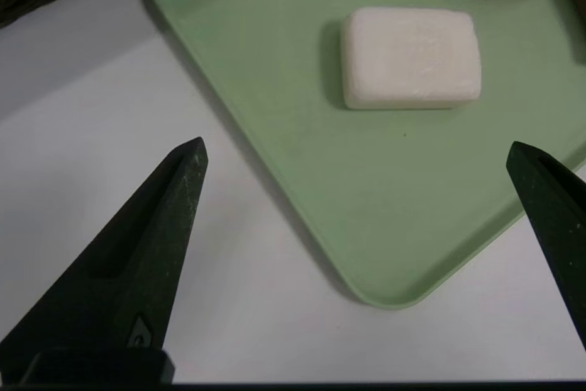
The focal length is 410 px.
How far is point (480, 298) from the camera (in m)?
0.265
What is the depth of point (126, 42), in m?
0.248
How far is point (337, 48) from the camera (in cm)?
26.9
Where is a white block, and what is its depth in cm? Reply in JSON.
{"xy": [410, 56], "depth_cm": 24.8}
